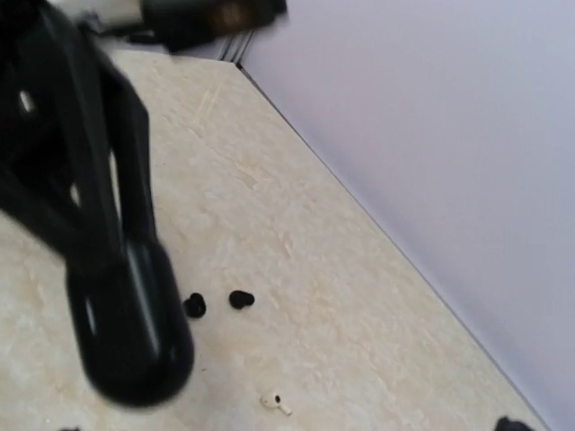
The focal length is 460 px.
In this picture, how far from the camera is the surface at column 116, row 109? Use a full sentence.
The distance between the lens and the surface at column 116, row 109 is 17.8 centimeters.
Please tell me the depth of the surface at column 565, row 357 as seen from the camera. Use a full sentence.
Looking through the camera, the surface at column 565, row 357 is about 57.3 centimeters away.
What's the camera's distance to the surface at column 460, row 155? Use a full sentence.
The distance between the lens and the surface at column 460, row 155 is 65.6 centimeters.
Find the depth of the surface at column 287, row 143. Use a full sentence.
The distance from the camera to the surface at column 287, row 143 is 77.4 centimeters.
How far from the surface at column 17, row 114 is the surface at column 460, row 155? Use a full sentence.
The surface at column 460, row 155 and the surface at column 17, row 114 are 62.6 centimeters apart.
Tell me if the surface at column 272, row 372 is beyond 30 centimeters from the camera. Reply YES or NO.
YES.
